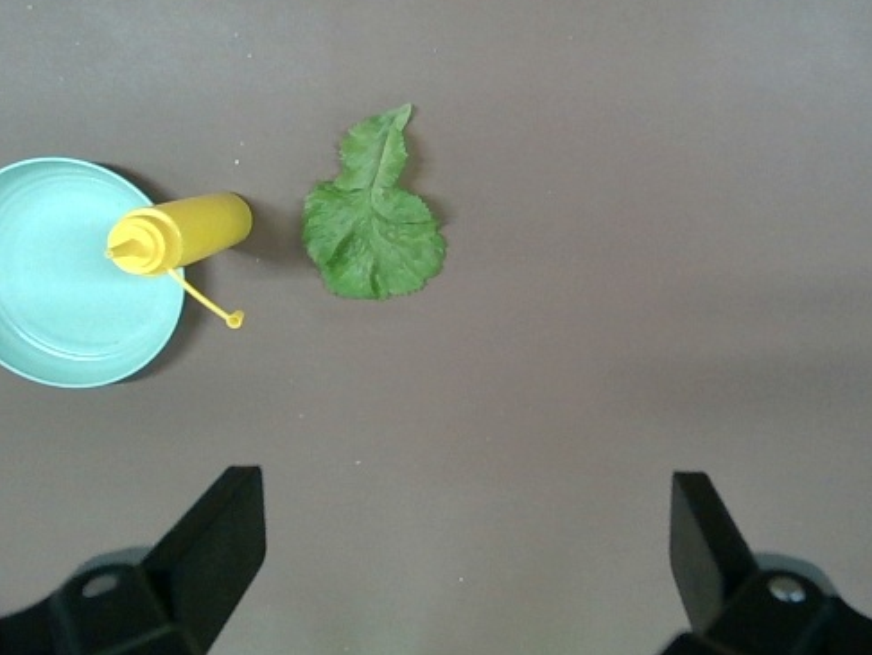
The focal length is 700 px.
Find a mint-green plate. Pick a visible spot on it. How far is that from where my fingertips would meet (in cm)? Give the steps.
Where the fingertips would meet: at (473, 487), depth ~ 16.4 cm
Mint-green plate: at (38, 295), depth ~ 60.2 cm
Ahead = object depth - fingertip depth = 60.2 - 16.4 = 43.8 cm
Right of the fingertips ~ -41.0 cm
Down from the fingertips ~ -0.7 cm
Distance = sqrt(ahead**2 + right**2 + down**2) = sqrt(43.8**2 + (-41.0)**2 + (-0.7)**2) = 60.0 cm
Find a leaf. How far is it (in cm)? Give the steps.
Position in the image: (374, 241)
Edges: (348, 135), (387, 296)
Span in the image = sqrt((387 - 348)**2 + (296 - 135)**2) = 166 px
Real span ~ 14.3 cm
Distance = focal length * real span / span in the image = 700 * 14.3 / 166 = 60.3 cm
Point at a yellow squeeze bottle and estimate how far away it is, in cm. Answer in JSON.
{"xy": [158, 239], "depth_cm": 45.2}
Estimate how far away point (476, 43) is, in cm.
58.5
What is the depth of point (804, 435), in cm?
64.4
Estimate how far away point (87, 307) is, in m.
0.605
